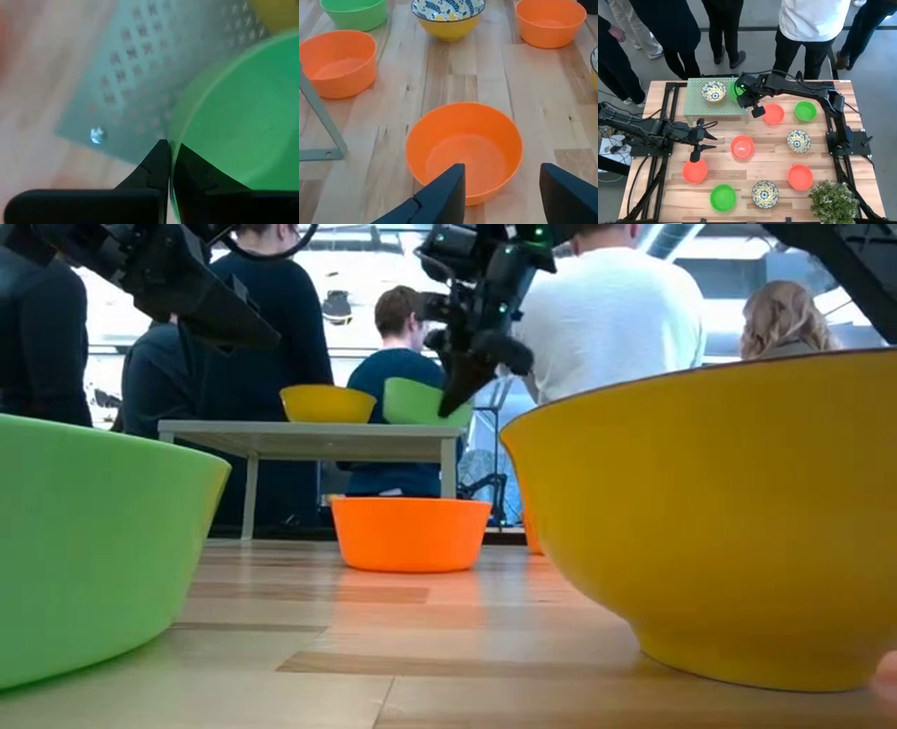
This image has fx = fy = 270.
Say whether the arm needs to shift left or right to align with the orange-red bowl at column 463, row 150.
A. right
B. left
B
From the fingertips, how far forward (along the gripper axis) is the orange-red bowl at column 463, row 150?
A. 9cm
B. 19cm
B
